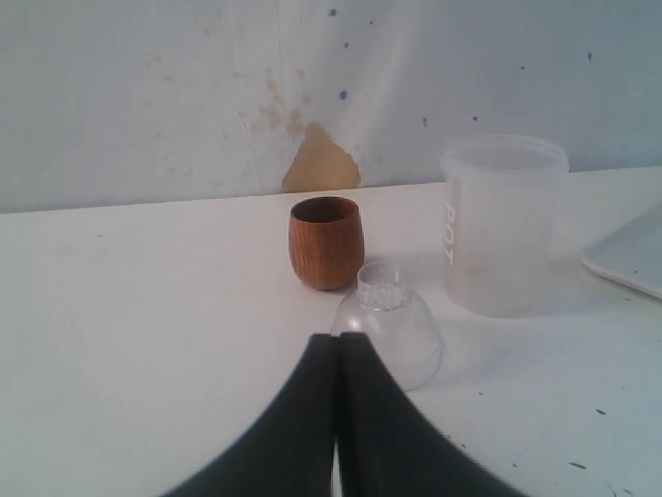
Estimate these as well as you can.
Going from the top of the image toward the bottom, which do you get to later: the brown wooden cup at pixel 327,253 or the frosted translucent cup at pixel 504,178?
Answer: The brown wooden cup.
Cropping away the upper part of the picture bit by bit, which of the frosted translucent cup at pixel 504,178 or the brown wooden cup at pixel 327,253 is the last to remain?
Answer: The brown wooden cup.
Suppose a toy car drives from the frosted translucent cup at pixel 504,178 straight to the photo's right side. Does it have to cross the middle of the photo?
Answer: No.
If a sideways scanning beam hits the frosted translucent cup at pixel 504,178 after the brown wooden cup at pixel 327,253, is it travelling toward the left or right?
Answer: Right.
